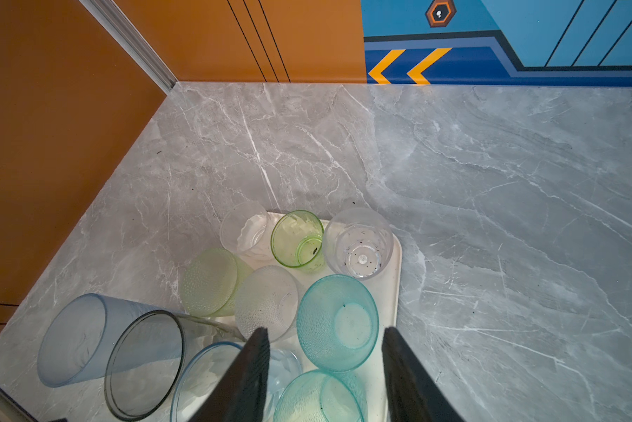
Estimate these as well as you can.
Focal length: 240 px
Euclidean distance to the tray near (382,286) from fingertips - 25.8 cm
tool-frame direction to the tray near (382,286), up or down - down
